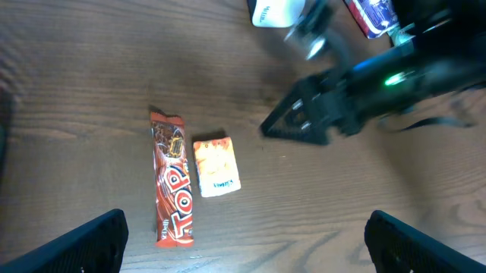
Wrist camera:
What is the length of the red candy bar at pixel 172,182 at its widest or tallest, whichever is longer? Use a full sentence. In real life, the red candy bar at pixel 172,182 is about 173 millimeters long.
distance camera the red candy bar at pixel 172,182
Use a full sentence. The z-distance from the camera to the red candy bar at pixel 172,182 is 322 millimeters.
will need to grip the red candy bar at pixel 172,182, how wide is it
Use a full sentence. The width across the red candy bar at pixel 172,182 works out to 43 millimeters.
